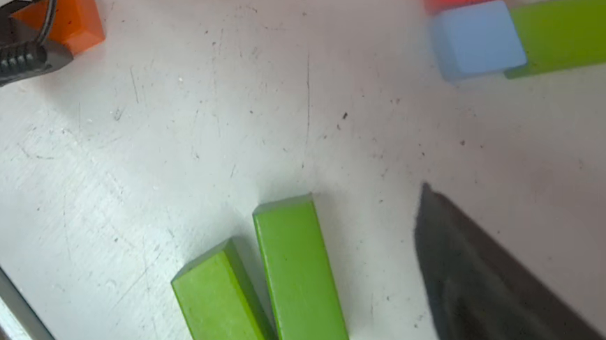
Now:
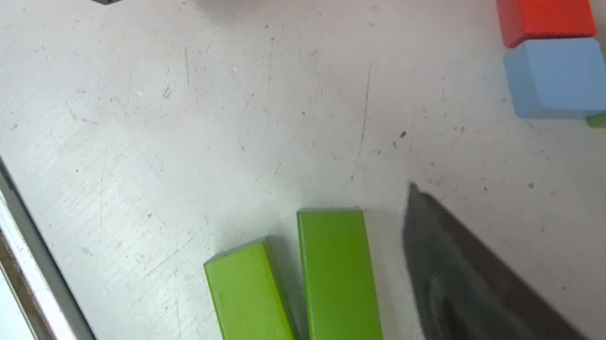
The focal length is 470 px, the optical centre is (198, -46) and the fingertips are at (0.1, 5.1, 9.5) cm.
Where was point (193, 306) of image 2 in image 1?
[169, 319]
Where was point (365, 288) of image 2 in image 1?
[323, 273]
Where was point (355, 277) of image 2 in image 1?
[313, 264]
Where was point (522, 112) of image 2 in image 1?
[448, 76]
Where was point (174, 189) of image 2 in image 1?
[137, 209]
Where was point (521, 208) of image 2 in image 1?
[456, 165]
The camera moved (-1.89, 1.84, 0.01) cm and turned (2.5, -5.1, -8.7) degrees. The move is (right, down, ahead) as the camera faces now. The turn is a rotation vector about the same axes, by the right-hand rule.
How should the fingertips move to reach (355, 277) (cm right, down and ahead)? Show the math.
In image 1: (313, 264)
Lens distortion: small
Without the rotation = (313, 264) rotated by (-2.5, 5.1, 8.7) degrees = (310, 320)
Parallax in x = 310 - 355 = -45 px
Pixels from centre = 310 - 198 = 112 px
Depth = (focal length * move right - pixels from centre * move ahead) / parallax = (470 * (-1.89) - 112 * 0.01) / (-45) = (-888.3 - 1.12) / (-45) = -889.42 / (-45) = 19.8 cm
Right of the camera ≈ 6.7 cm
Down from the camera ≈ 12.7 cm
Offset = (right, down, depth) - fingertips = (6.7, 12.7, 19.8) - (0.1, 5.1, 9.5) = (6.6, 7.6, 10.3) cm
Is that point where the fingertips would close? no
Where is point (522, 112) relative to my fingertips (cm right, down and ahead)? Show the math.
In image 1: (448, 76)
Lens distortion: small
Without the rotation = (448, 76) rotated by (-2.5, 5.1, 8.7) degrees = (484, 148)
Parallax in x = 484 - 522 = -38 px
Pixels from centre = 484 - 198 = 286 px
Depth = (focal length * move right - pixels from centre * move ahead) / parallax = (470 * (-1.89) - 286 * 0.01) / (-38) = (-888.3 - 2.86) / (-38) = -891.16 / (-38) = 23.5 cm
Right of the camera ≈ 16.3 cm
Down from the camera ≈ 7.4 cm
Offset = (right, down, depth) - fingertips = (16.3, 7.4, 23.5) - (0.1, 5.1, 9.5) = (16.2, 2.3, 14.0) cm
Is that point where the fingertips would close? no
